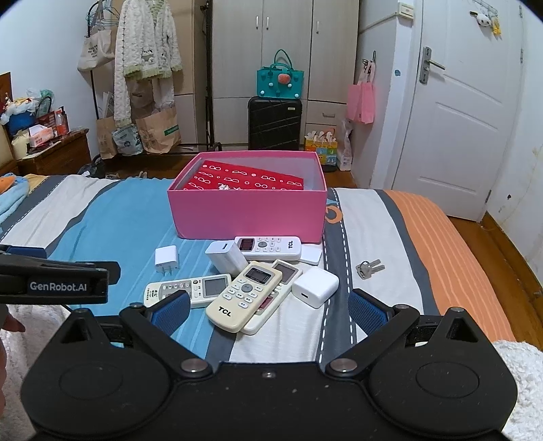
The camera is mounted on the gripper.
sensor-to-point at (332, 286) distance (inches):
14.6
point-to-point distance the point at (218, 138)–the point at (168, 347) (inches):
79.0
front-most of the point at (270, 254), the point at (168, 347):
point at (168, 347)
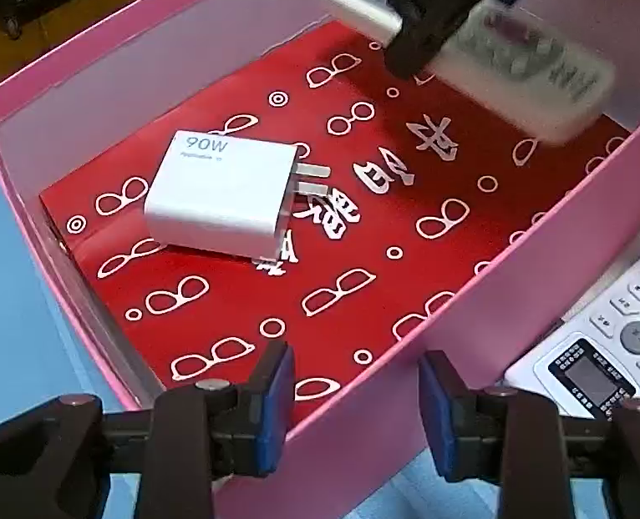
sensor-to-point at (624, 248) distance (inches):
10.3
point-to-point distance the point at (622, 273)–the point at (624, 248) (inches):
0.7
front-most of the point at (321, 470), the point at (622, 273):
point at (321, 470)
